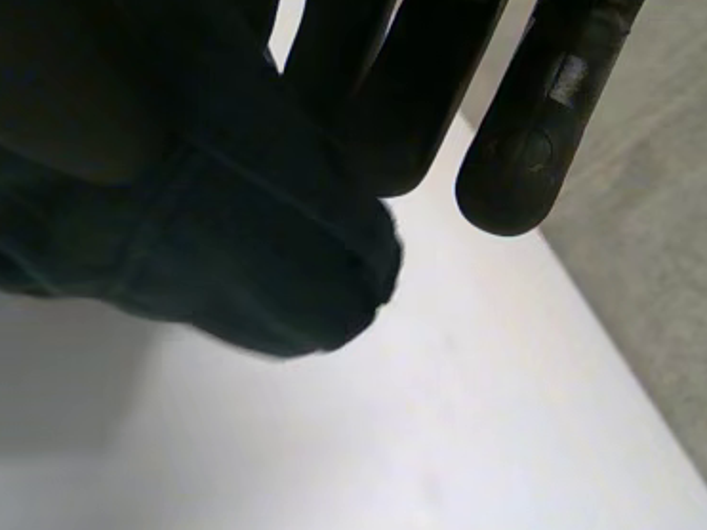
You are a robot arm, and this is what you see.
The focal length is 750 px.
What distance separates the point at [555, 224] from the camera, in inches?
28 inches.
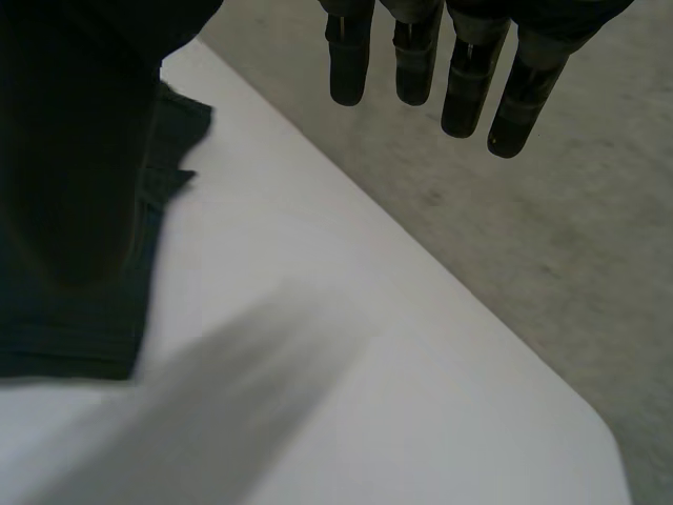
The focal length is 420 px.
What distance separates the point at [424, 122] from the camera, in inches?
25 inches.
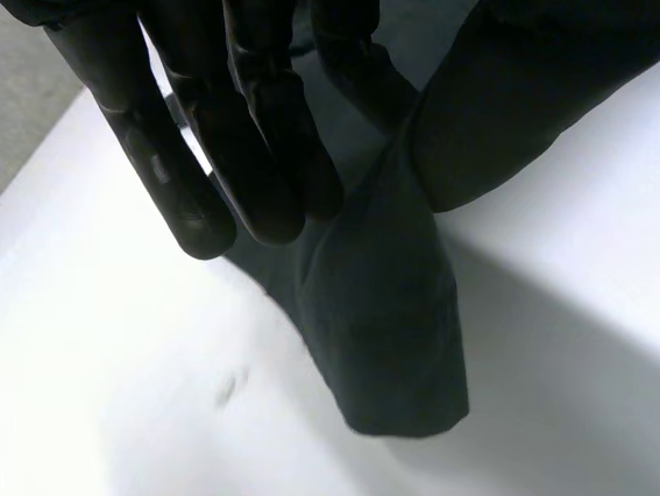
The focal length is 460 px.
What distance separates the point at [35, 456] from the camera, in inches?
13 inches.
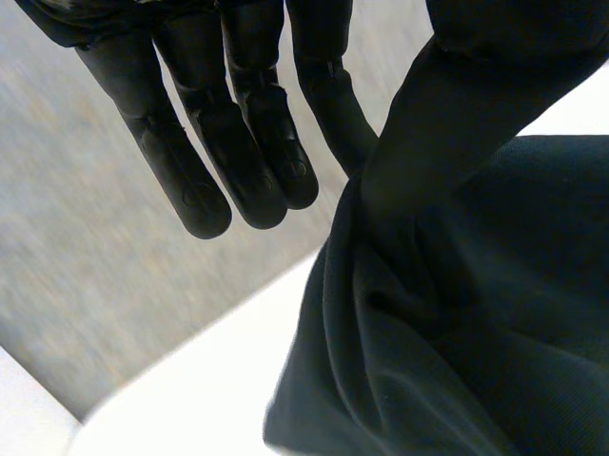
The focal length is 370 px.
What distance separates the point at [382, 59] from the camera, in inches?
27 inches.
